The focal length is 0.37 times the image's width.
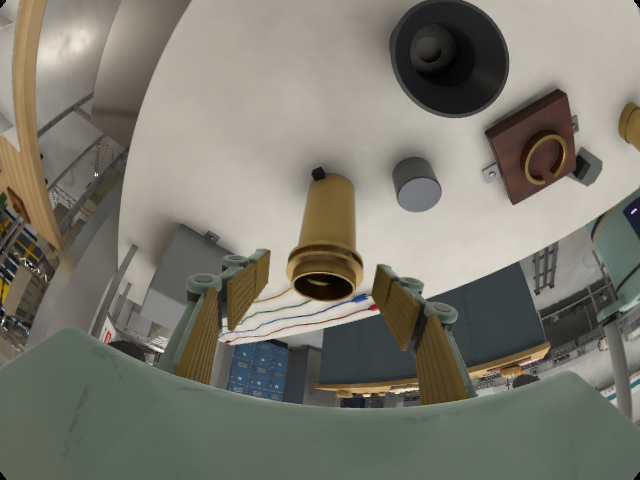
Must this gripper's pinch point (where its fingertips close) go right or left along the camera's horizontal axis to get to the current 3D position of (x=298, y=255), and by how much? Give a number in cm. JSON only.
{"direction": "left", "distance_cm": 1.9}

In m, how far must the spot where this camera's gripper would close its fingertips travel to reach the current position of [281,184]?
0.14

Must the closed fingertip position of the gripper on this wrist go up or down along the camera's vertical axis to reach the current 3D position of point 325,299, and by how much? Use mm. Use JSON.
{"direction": "down", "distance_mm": 23}

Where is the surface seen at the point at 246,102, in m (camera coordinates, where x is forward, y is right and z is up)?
(0.204, -0.074, 0.138)

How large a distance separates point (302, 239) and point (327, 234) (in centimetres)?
2.5

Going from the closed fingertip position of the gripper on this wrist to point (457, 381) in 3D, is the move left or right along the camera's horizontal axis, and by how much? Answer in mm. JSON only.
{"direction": "right", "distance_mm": 45}

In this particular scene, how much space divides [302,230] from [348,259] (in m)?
0.06

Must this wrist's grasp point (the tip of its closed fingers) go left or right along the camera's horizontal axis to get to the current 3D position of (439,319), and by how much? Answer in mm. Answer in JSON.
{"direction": "right", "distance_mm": 63}

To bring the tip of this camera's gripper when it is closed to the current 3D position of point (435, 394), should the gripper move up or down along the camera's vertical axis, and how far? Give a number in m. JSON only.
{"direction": "down", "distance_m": 0.025}

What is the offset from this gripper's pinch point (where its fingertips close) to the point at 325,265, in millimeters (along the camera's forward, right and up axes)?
(-11, 3, 15)

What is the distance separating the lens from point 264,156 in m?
0.26

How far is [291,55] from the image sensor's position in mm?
166

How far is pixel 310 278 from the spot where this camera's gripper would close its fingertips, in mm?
40

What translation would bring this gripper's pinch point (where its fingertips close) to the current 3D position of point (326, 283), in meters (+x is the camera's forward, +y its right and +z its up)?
(0.040, 0.005, -0.009)

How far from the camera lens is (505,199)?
0.845 ft

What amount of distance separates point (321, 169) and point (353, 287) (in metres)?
0.14

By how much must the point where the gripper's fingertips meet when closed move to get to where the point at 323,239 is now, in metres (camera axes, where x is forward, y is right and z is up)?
(0.006, 0.001, 0.035)

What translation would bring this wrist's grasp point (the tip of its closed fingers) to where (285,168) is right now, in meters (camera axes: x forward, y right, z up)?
(0.069, -0.042, 0.118)

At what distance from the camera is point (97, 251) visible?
24.33 inches

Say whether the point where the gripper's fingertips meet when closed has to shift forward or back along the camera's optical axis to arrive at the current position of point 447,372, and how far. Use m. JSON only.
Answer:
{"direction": "back", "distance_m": 0.128}
